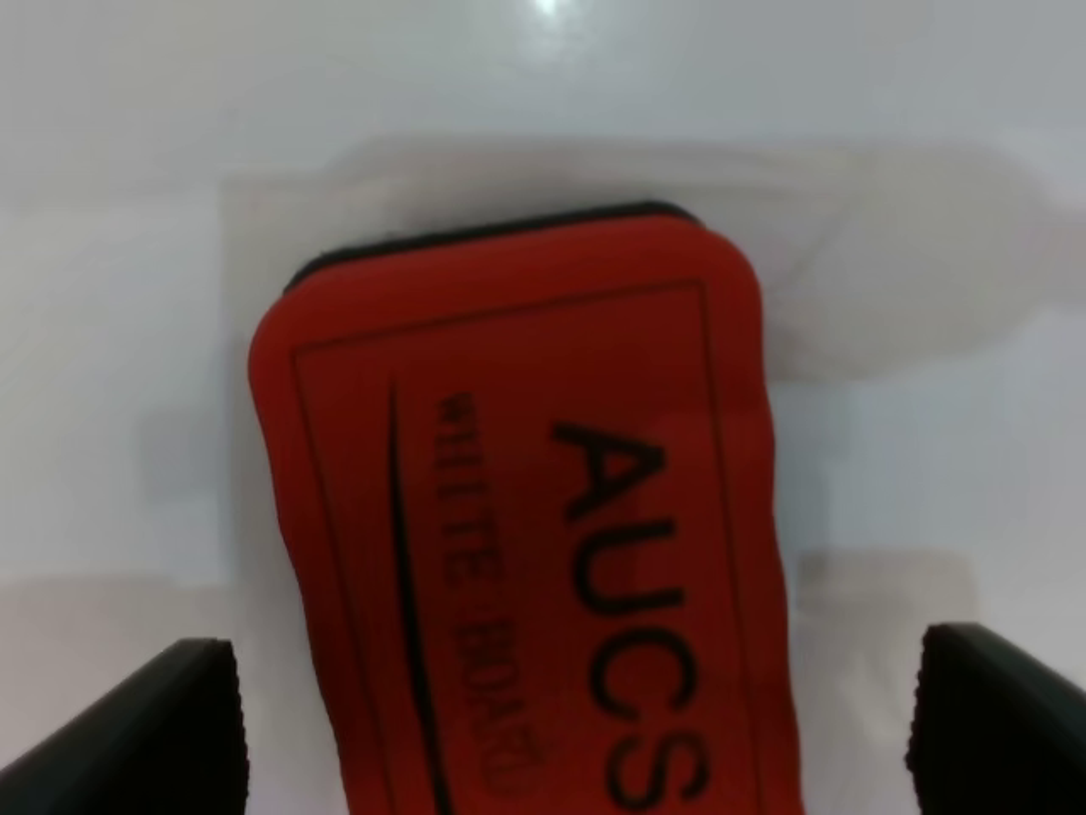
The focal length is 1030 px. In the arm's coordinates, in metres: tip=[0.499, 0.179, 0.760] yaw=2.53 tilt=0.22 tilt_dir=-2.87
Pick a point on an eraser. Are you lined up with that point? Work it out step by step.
Eraser: at (526, 528)
Where the gripper would land: (581, 665)
Gap right in the image ≈ -0.009 m
Gap up in the image ≈ 0.021 m
Image right, in the arm's axes = (cos(yaw), sin(yaw)) = (cos(2.53), sin(2.53)) = (-0.819, 0.574)
Image up, in the arm's axes = (-sin(yaw), cos(yaw)) = (-0.574, -0.819)
Move = gap right × image right + gap up × image up = -0.009 × (-0.819, 0.574) + 0.021 × (-0.574, -0.819) = (-0.005, -0.022) m
New position = tip + move = (0.499, 0.179) + (-0.005, -0.022) = (0.494, 0.157) m
Length of the move = √((-0.005)² + (-0.022)²) = 0.023 m
Lined up (within 0.02 m)? 0.023 ≥ 0.02, so no
